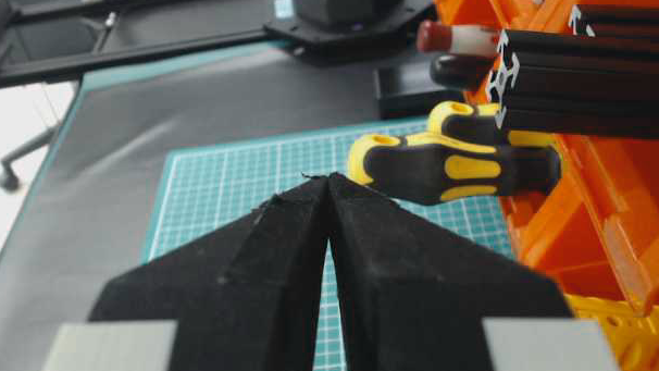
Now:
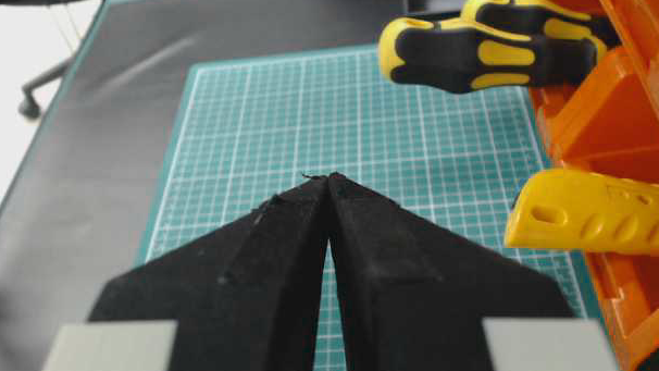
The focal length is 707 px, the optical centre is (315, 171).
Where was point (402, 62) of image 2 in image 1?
[371, 180]
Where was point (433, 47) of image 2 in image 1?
[400, 163]
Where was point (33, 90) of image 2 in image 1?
[11, 162]
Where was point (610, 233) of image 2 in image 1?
hidden
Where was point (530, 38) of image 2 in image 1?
[495, 150]
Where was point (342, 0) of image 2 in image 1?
[315, 82]
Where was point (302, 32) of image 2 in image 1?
[277, 115]
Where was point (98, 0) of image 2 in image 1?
[74, 85]
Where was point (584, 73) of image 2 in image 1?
[549, 187]
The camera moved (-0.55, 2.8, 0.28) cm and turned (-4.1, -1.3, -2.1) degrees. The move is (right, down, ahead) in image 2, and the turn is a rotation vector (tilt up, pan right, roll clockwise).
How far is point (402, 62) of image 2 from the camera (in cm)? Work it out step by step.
Same point in image 1: (371, 180)
Lens distortion: small
Corrected for the turn = (371, 180) rotated by (4.1, 1.3, 2.1) degrees = (388, 132)
Parallax in y = 132 - 62 = 70 px
Pixels from centre = 132 - 171 = -39 px
Depth = (focal length * move down - pixels from centre * move ahead) / parallax = (707 * 2.8 - (-39) * 0.28) / 70 = (1979.6 - (-10.92)) / 70 = 1990.52 / 70 = 28.4 cm
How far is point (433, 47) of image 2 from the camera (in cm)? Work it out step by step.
Same point in image 1: (400, 163)
Lens distortion: small
Corrected for the turn = (400, 163) rotated by (4.1, 1.3, 2.1) degrees = (418, 116)
Parallax in y = 116 - 47 = 69 px
Pixels from centre = 116 - 171 = -55 px
Depth = (focal length * move down - pixels from centre * move ahead) / parallax = (707 * 2.8 - (-55) * 0.28) / 69 = (1979.6 - (-15.4)) / 69 = 1995 / 69 = 28.9 cm
